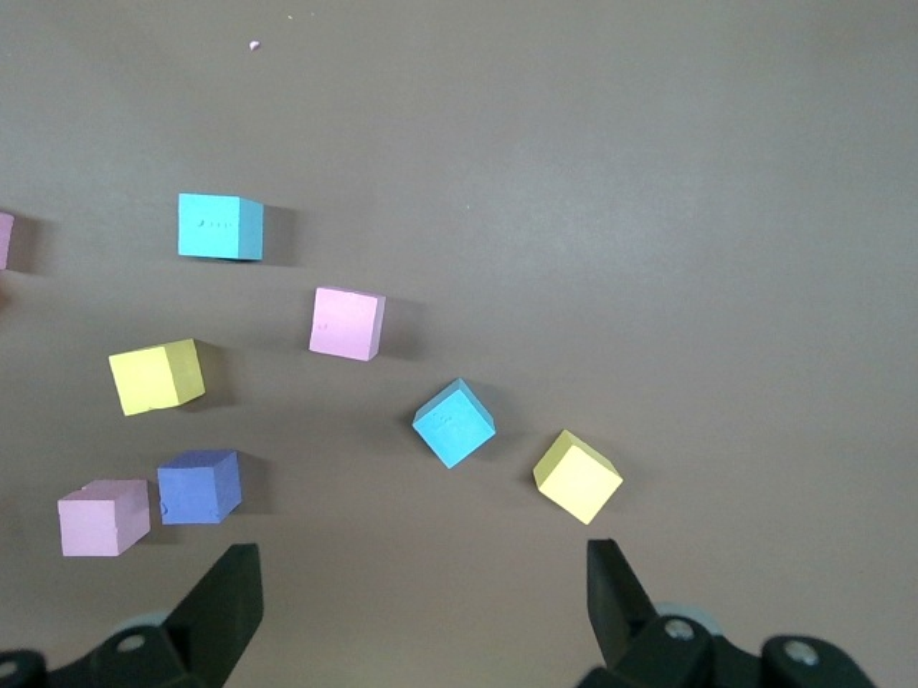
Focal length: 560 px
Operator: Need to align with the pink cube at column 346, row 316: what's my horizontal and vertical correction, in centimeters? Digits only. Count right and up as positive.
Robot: -10, +5
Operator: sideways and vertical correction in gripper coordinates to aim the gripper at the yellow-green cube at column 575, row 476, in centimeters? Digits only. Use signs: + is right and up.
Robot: +13, -12
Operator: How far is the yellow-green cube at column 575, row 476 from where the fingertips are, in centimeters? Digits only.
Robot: 42
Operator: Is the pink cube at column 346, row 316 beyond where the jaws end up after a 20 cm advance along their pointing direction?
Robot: yes
